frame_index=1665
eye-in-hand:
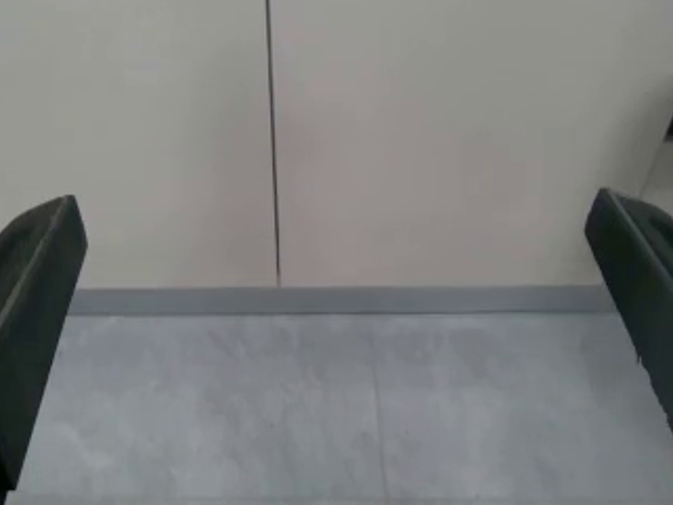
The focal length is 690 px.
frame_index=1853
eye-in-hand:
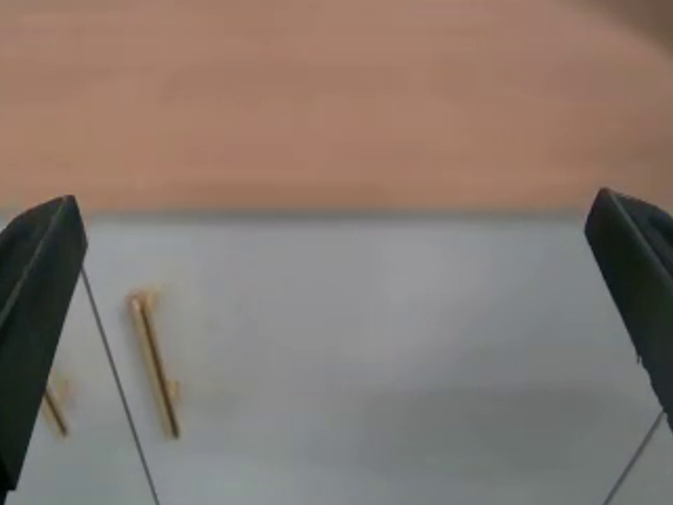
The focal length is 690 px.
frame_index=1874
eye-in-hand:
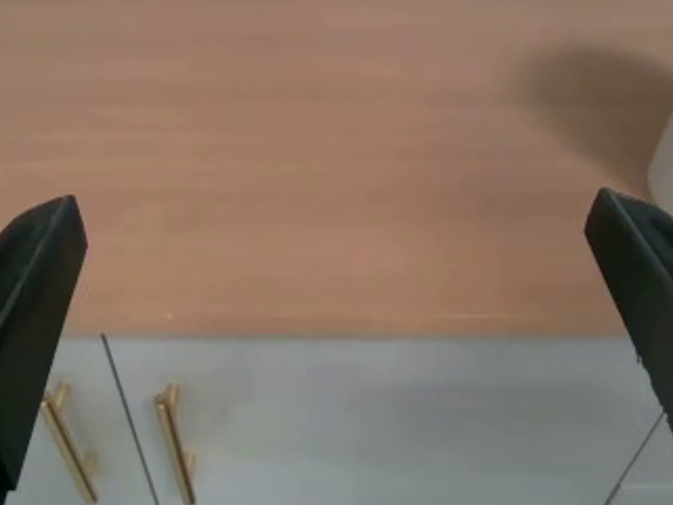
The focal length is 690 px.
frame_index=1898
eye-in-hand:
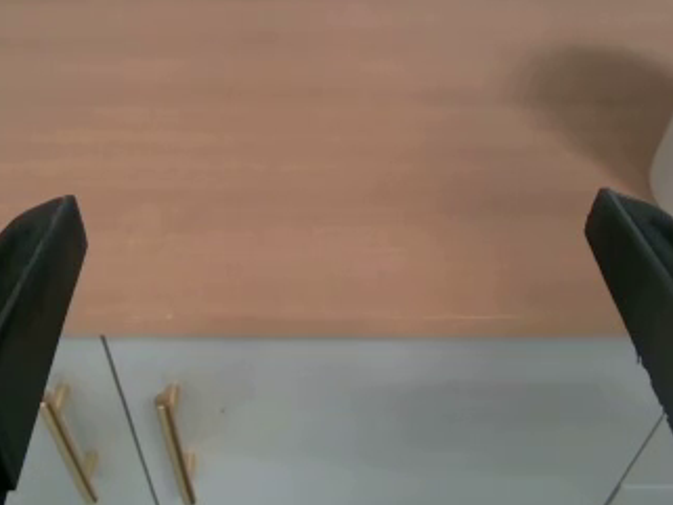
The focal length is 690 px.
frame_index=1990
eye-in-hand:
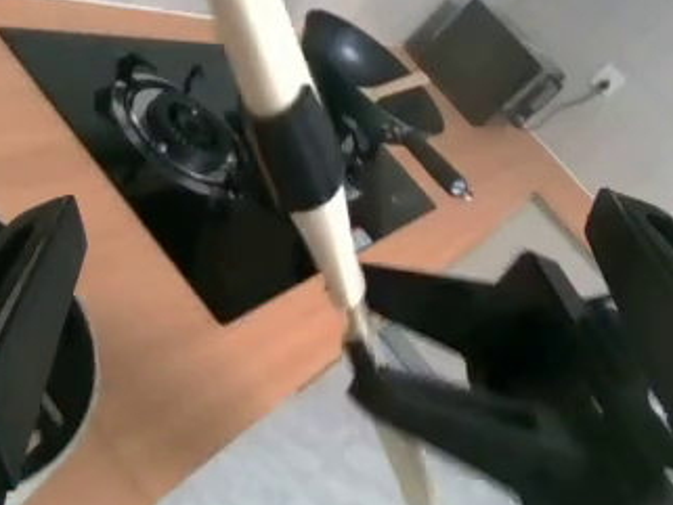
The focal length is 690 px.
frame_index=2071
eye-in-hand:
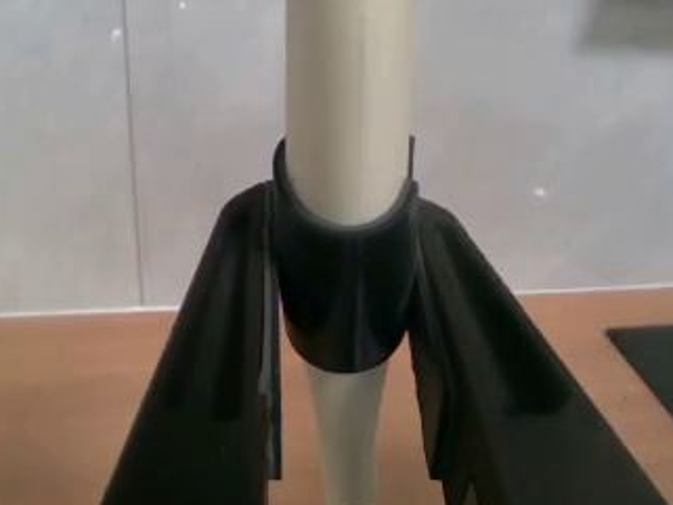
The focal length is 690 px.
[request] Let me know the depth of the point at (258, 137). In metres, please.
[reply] about 0.643m
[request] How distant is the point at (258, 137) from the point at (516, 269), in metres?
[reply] about 0.354m
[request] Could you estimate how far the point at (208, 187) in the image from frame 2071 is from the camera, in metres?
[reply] about 0.667m
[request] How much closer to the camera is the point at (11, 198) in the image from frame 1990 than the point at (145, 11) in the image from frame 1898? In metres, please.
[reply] 0.131m
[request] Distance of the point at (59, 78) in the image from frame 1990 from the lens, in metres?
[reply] about 0.702m
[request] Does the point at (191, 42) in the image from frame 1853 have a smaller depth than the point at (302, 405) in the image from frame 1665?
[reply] yes
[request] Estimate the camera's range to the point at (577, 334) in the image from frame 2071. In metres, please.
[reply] about 0.754m
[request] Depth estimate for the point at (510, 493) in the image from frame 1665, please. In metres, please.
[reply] about 0.813m
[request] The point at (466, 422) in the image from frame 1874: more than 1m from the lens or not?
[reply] no
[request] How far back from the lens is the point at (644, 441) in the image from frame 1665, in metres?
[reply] about 0.868m
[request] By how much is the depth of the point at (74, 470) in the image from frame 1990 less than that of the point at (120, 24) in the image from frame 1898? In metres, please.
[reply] 0.215m
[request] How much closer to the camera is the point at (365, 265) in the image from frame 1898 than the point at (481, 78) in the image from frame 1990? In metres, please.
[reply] 1.063m
